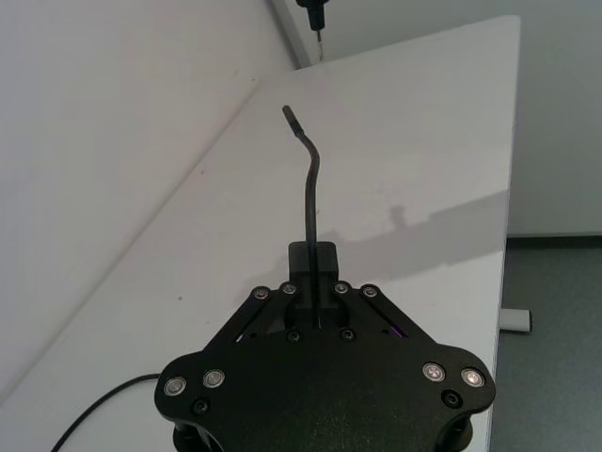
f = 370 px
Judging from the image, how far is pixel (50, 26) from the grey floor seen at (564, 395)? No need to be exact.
120 cm

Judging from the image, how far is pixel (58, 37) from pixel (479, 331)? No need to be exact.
61 cm

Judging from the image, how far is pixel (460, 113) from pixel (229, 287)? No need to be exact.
37 cm

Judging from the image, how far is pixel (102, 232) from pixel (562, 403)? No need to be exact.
101 cm

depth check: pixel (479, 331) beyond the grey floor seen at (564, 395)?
Nope

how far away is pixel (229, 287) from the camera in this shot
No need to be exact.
41 cm

